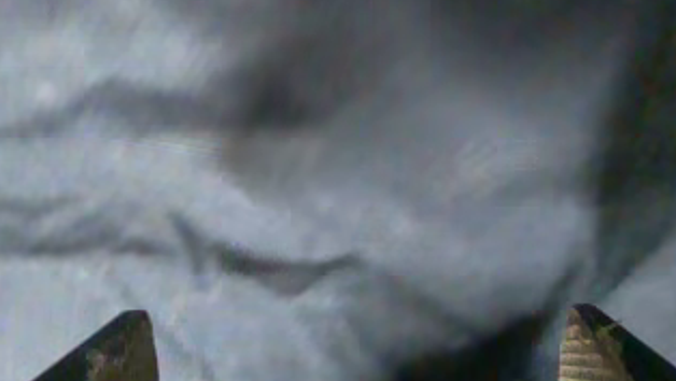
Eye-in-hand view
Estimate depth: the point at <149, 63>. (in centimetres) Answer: 12.1 cm
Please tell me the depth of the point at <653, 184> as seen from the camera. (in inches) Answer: 4.7 in
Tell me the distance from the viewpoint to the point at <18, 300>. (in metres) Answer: 0.155 m
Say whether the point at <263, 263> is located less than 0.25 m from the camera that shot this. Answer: yes
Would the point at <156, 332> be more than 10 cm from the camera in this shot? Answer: yes
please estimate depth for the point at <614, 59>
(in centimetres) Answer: 11.0 cm
